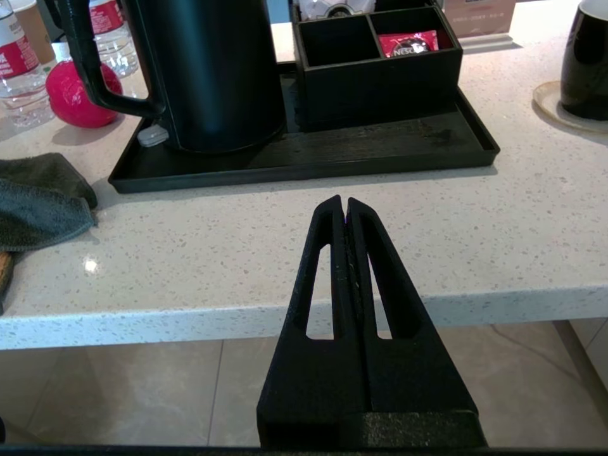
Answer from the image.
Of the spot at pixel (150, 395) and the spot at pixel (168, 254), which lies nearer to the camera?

The spot at pixel (168, 254).

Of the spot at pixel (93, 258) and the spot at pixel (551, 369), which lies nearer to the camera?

The spot at pixel (93, 258).

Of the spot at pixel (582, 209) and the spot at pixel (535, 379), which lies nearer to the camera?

The spot at pixel (582, 209).

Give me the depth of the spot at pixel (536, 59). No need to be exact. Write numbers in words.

Twenty inches.

